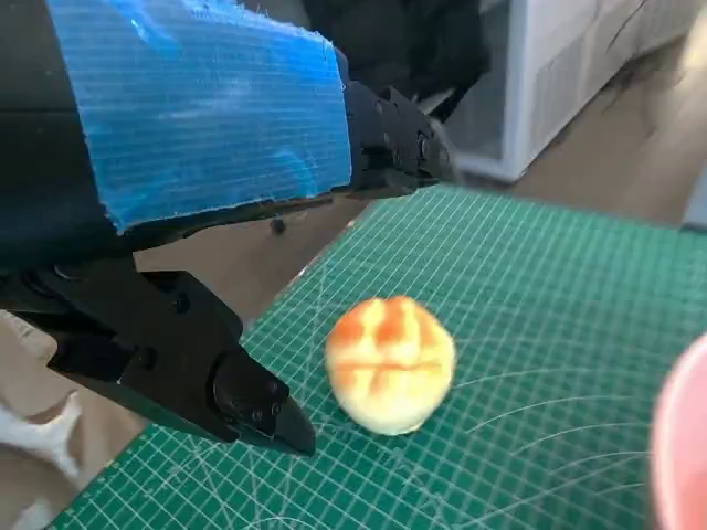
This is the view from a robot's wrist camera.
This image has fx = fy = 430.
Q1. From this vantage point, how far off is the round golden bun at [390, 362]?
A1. 0.233 metres

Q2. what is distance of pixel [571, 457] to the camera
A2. 0.221 metres

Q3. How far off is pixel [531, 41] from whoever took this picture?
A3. 1.280 metres

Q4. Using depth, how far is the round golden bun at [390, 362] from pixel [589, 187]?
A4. 1.440 metres

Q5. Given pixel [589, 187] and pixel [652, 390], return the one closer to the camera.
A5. Pixel [652, 390]

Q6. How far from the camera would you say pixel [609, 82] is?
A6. 1.951 metres

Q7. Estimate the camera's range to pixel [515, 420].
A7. 0.242 metres

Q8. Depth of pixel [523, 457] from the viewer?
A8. 0.225 metres

